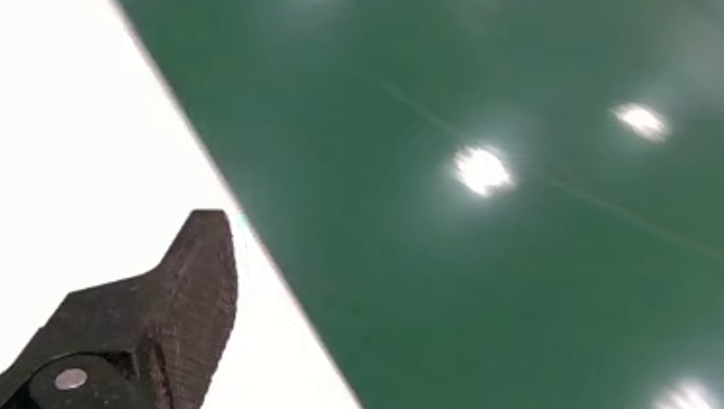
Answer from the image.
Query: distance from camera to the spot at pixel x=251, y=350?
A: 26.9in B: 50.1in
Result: A
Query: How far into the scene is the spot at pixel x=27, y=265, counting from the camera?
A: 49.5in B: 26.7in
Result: B
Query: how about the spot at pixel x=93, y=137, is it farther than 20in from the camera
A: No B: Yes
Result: B
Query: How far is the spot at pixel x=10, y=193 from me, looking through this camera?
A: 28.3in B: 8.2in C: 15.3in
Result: A
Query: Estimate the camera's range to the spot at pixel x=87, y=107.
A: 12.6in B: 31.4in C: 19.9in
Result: B
